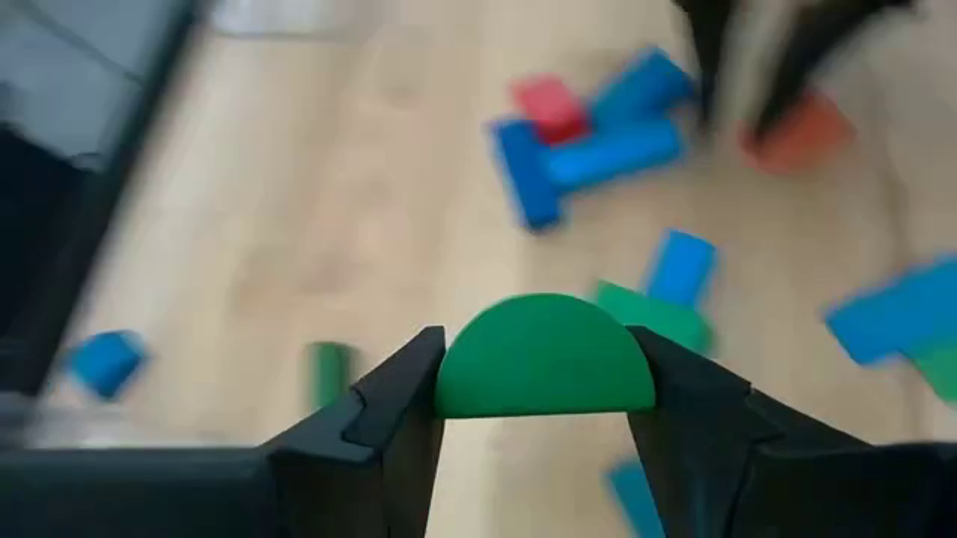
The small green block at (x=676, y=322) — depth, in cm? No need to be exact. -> 22
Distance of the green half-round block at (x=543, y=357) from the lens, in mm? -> 84
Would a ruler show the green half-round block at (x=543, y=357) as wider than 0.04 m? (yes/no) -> no
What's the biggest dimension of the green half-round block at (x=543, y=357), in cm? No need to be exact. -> 3
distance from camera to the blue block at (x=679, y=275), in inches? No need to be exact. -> 10
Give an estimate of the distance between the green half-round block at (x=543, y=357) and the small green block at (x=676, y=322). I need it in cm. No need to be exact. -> 16
